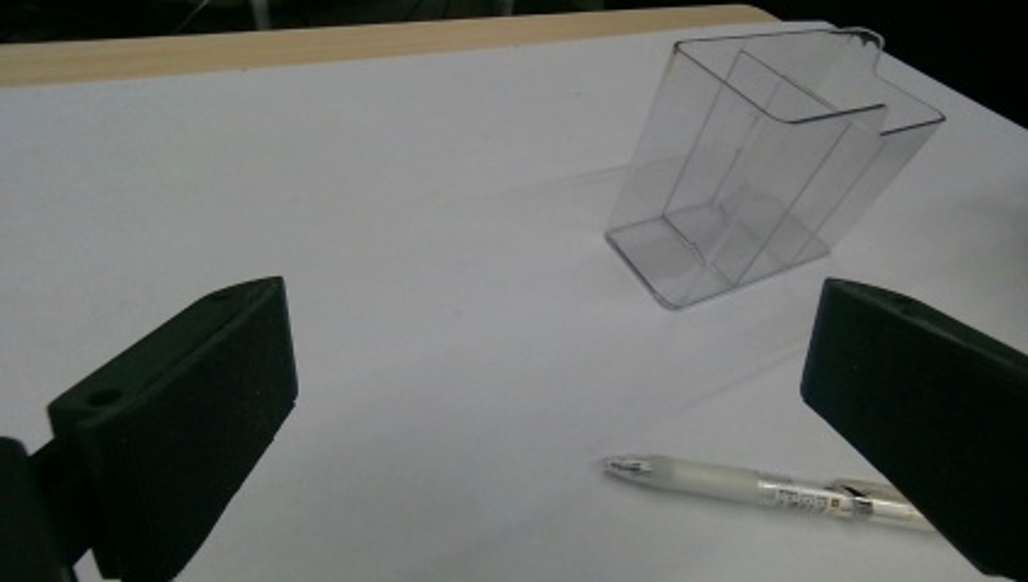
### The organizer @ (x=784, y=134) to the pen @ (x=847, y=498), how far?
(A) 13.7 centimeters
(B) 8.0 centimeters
A

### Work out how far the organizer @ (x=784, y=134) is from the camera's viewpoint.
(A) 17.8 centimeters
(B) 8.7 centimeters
A

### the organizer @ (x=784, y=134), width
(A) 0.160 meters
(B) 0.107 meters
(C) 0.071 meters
A

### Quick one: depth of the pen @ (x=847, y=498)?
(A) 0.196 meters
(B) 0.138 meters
A

